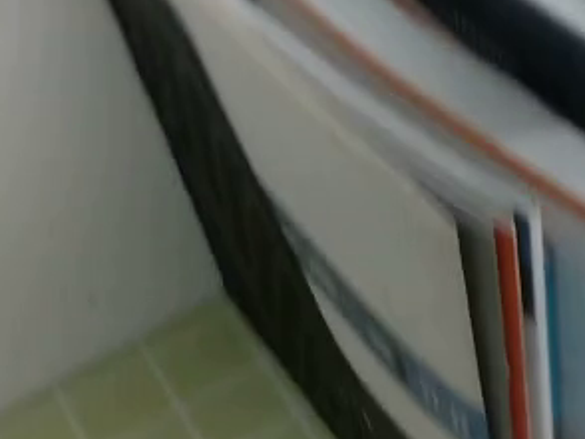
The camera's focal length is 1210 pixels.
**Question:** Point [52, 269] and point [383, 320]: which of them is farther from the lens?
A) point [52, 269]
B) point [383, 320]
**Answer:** A

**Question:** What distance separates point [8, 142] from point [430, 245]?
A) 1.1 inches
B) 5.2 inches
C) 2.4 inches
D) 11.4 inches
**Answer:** D

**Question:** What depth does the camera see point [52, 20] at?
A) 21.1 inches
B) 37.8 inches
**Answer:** A

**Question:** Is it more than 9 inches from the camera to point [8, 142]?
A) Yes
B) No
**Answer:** A

